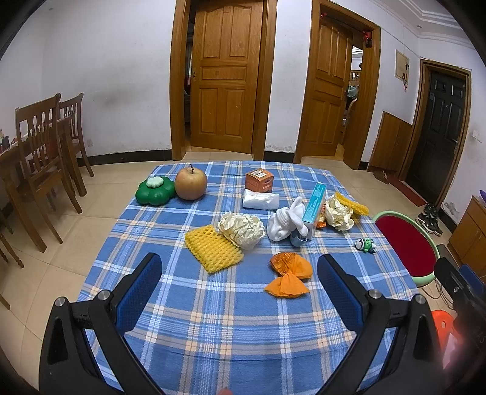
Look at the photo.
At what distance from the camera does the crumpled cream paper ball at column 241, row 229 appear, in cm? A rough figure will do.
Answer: 26
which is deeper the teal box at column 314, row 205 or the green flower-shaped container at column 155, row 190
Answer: green flower-shaped container
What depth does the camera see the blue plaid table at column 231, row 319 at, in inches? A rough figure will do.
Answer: 7
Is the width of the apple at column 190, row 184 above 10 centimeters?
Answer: nope
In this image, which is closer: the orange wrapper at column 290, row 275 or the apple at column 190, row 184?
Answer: orange wrapper
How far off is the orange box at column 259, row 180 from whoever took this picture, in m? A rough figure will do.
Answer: 0.37
